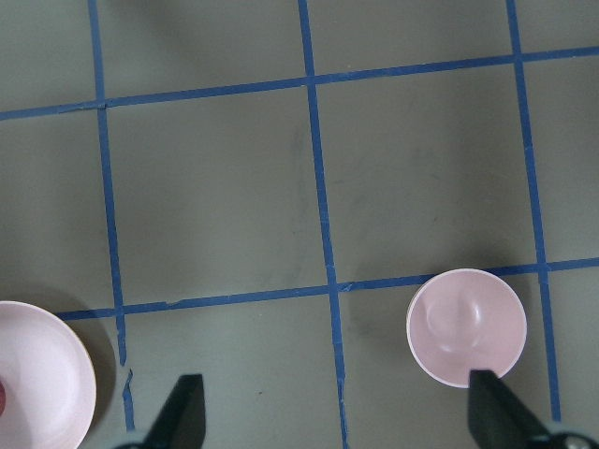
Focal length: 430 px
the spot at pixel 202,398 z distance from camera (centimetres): 14.6
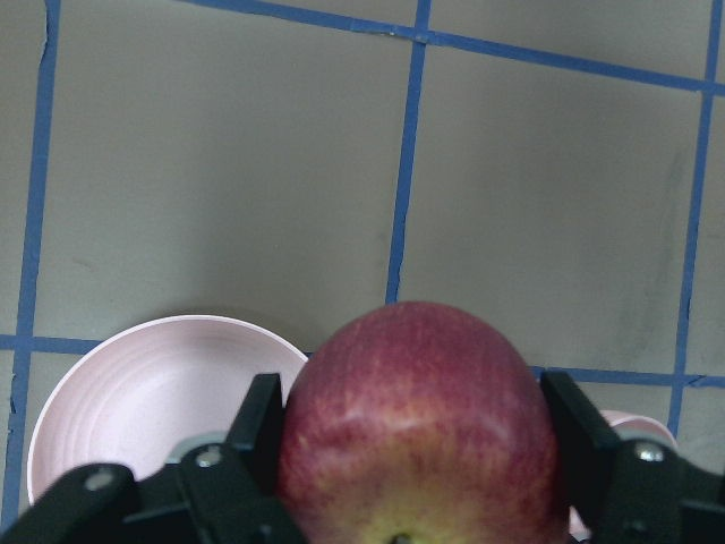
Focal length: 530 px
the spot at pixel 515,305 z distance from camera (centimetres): 40.1
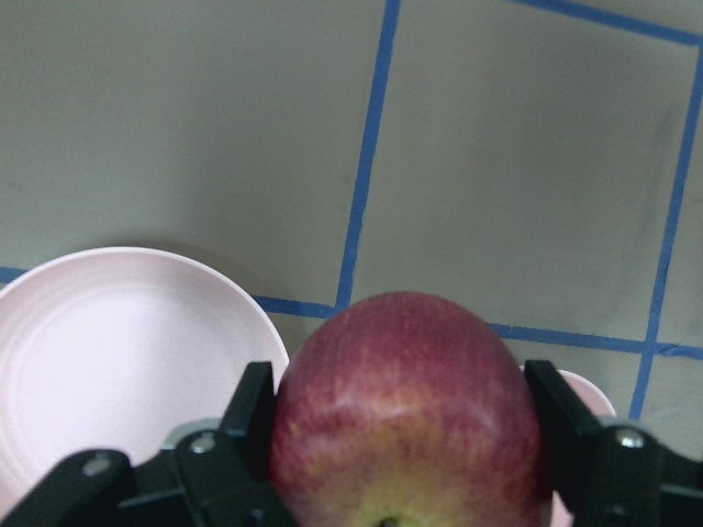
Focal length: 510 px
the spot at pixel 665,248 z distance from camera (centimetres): 39.1
